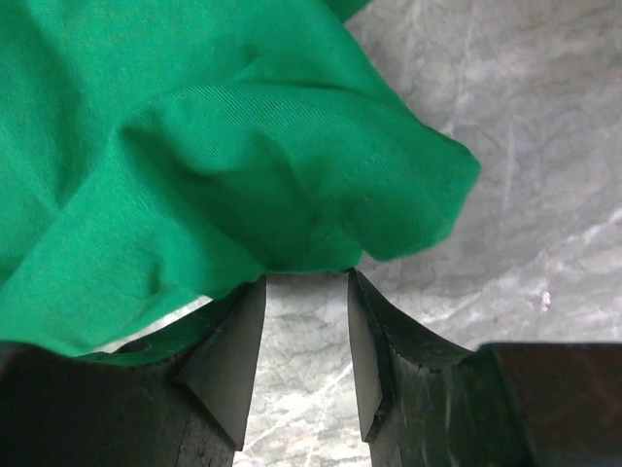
Which way must you shift to be aligned with the green cloth near (197, 146): left or right?
Left.
What's the depth to the green cloth near (197, 146)?
Around 9.8 cm.
